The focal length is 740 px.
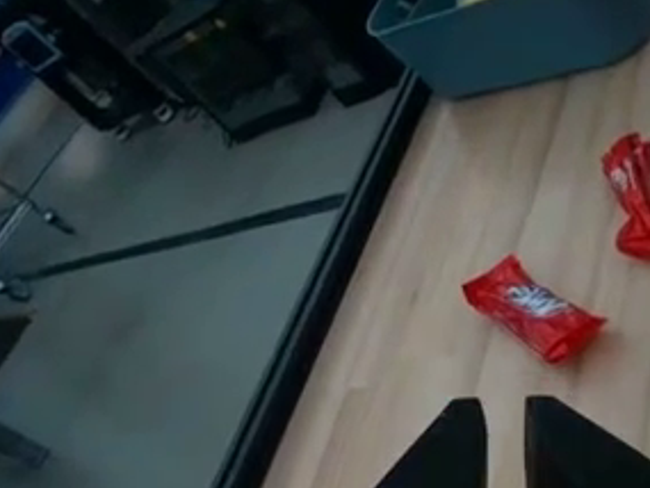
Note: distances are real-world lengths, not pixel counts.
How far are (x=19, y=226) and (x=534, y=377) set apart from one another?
4419 mm

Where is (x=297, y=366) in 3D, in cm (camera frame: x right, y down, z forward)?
(-1.6, 7.7, 46.4)

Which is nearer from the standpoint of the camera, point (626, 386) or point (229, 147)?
point (626, 386)

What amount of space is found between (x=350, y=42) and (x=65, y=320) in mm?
1679

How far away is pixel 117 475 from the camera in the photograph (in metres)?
2.19

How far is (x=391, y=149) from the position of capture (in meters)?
0.56

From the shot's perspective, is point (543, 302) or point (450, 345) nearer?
point (543, 302)

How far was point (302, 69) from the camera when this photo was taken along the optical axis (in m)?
2.89

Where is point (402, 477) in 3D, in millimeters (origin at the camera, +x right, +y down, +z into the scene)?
(8, 25, 76)

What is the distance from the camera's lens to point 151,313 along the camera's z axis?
8.942 ft

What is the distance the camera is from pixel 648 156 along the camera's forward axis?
0.37m

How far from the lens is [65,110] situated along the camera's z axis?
16.343ft

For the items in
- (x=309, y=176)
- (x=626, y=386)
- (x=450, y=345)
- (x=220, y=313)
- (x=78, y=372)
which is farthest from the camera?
(x=78, y=372)

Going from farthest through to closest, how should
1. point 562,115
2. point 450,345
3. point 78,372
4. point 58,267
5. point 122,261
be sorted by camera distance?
point 58,267 > point 122,261 > point 78,372 > point 562,115 > point 450,345

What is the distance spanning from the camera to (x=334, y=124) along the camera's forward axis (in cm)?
275.7

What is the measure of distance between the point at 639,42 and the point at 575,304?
195mm

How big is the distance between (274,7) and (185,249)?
3.079 feet

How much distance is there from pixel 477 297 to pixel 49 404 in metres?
2.71

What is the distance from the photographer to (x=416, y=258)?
46.9 centimetres

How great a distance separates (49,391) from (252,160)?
1.16 metres

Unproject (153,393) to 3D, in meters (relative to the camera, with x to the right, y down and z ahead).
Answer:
(-0.524, 0.468, 2.359)

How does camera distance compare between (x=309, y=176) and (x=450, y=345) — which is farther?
(x=309, y=176)

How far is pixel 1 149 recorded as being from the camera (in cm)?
469.4
